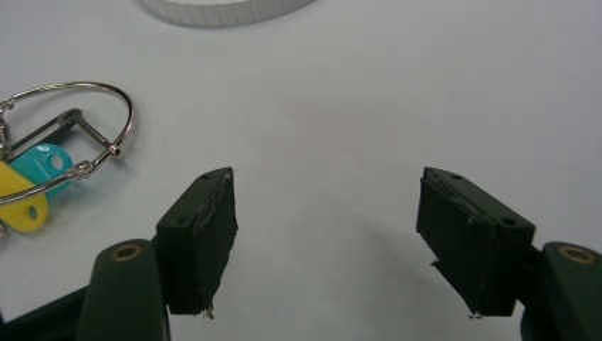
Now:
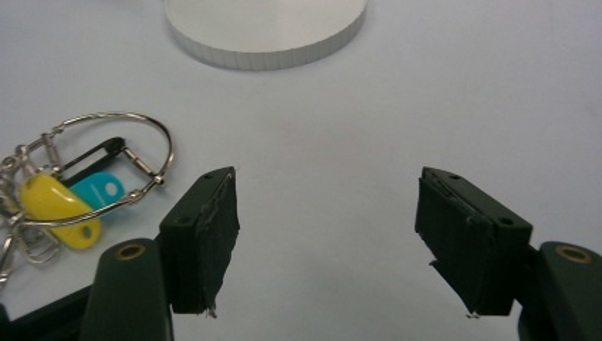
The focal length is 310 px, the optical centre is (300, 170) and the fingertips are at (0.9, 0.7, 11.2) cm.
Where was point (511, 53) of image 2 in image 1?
out of view
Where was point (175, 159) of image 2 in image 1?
[136, 128]
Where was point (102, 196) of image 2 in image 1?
[47, 171]
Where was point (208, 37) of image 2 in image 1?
out of view
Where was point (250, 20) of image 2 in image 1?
out of view
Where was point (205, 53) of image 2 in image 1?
[169, 10]
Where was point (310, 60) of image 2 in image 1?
[288, 10]
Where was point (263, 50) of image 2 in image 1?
[233, 1]
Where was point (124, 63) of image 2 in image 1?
[84, 30]
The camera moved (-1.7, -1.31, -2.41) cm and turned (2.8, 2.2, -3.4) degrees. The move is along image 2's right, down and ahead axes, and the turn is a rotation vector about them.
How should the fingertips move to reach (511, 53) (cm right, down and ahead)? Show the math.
Same point in image 1: out of view, so can't triangulate
Depth by eye ≈ 23.2 cm
Right of the camera ≈ 16.0 cm
Down from the camera ≈ -8.9 cm
Offset = (right, down, depth) - fingertips = (16.0, -8.9, 23.2) - (0.9, 0.7, 11.2) = (15.1, -9.6, 12.0) cm
If I closed now, would that point be between the fingertips? no
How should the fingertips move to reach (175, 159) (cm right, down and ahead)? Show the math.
Same point in image 1: (136, 128)
Lens distortion: small
With the camera's turn undone = (136, 128) rotated by (-2.8, -2.2, 3.4) degrees = (124, 132)
Parallax in x = 124 - 175 = -51 px
Pixels from centre = 124 - 300 = -176 px
Depth = (focal length × move right - pixels from centre × move ahead) / parallax = (310 × (-1.7) - (-176) × (-2.41)) / (-51) = (-527 - 424.16) / (-51) = -951.16 / (-51) = 18.7 cm
Right of the camera = (x - centre x) × depth / focal length = (175 - 300) × 18.7 / 310 = -7.5 cm
Down from the camera = (y - centre y) × depth / focal length = (159 - 170) × 18.7 / 310 = -0.7 cm
Offset = (right, down, depth) - fingertips = (-7.5, -0.7, 18.7) - (0.9, 0.7, 11.2) = (-8.4, -1.4, 7.5) cm
If I closed now, would that point be between the fingertips? no
